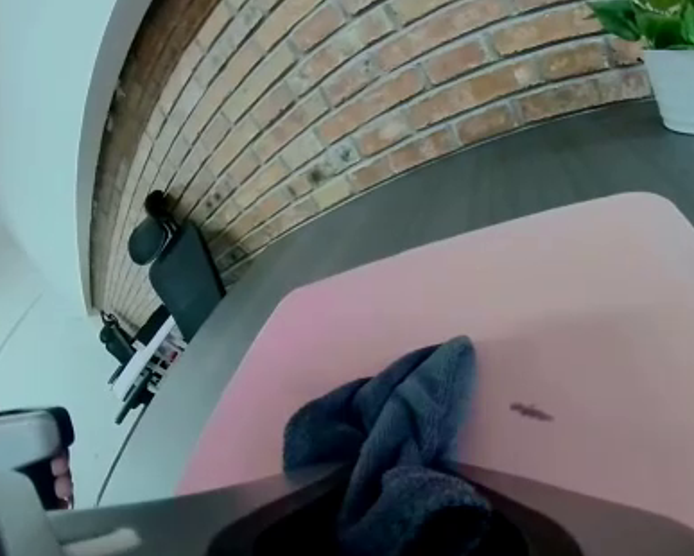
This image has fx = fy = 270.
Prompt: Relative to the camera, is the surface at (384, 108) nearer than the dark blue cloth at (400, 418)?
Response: No.

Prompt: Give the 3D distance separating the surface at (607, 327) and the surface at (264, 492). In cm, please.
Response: 16.5 cm.

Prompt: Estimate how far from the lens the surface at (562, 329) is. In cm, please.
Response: 11.4 cm.

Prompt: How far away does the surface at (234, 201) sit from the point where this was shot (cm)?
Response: 79.8 cm.

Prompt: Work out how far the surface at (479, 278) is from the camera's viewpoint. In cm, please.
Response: 18.4 cm.

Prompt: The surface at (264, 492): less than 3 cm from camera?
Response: No.

